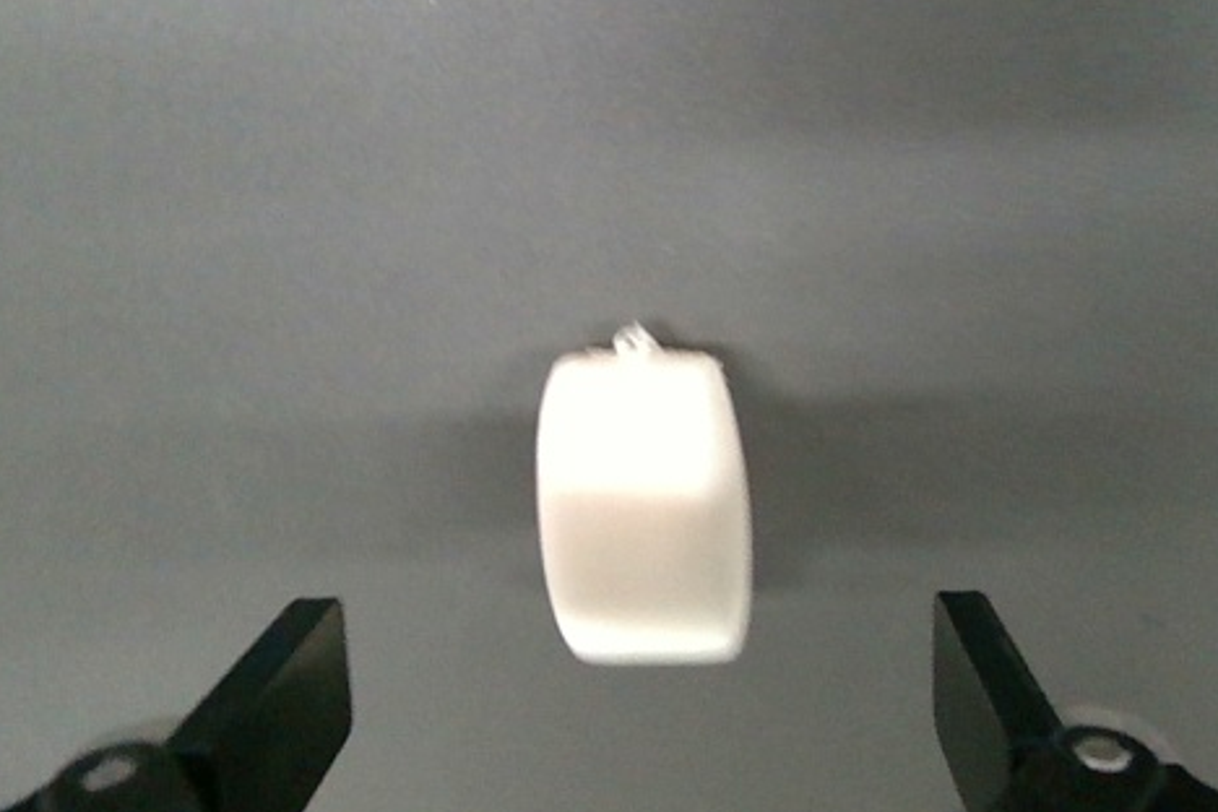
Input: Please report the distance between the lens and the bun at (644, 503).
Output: The estimated depth of the bun at (644, 503) from the camera is 7.5 inches.
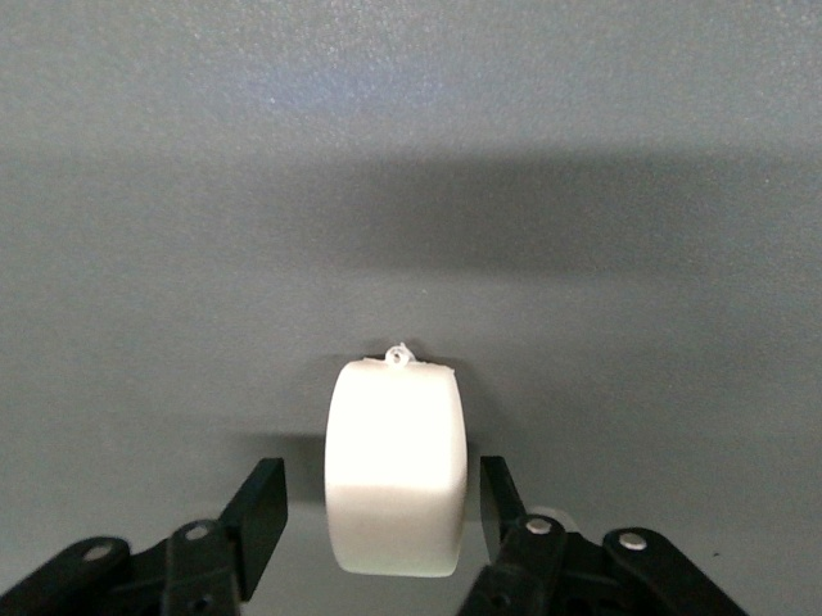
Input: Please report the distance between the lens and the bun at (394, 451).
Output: The estimated depth of the bun at (394, 451) from the camera is 5.1 inches.
